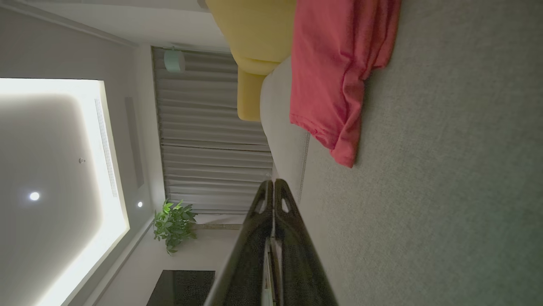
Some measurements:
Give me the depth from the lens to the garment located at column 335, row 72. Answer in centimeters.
It's 19.4 centimeters away.
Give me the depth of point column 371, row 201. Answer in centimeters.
It's 18.6 centimeters away.
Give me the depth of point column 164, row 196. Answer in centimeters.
It's 401.0 centimeters away.
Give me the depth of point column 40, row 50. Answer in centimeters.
It's 169.8 centimeters away.
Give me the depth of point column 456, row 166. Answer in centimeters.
It's 11.7 centimeters away.
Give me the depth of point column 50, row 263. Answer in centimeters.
It's 214.6 centimeters away.
